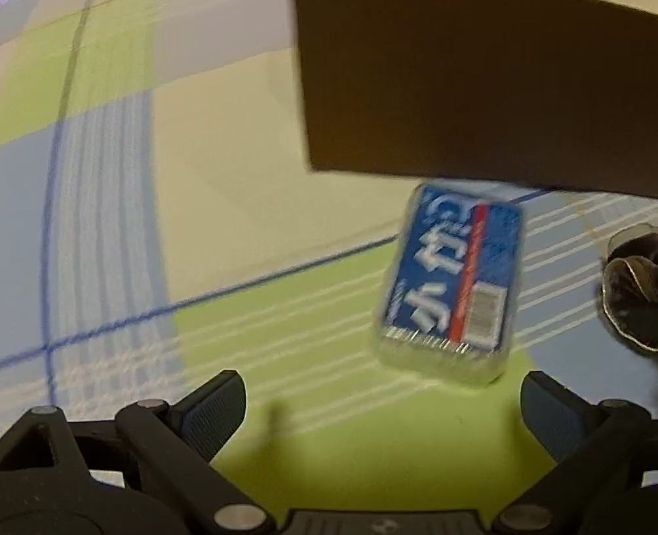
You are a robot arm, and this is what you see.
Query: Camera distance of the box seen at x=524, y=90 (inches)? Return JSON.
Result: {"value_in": 7.9}
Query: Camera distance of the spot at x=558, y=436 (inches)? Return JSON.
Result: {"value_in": 4.2}
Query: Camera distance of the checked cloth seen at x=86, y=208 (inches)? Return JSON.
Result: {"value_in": 10.4}
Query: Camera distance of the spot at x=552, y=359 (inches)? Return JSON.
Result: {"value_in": 8.1}
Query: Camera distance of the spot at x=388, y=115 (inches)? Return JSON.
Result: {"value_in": 8.9}
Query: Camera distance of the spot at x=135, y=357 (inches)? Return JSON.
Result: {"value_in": 8.6}
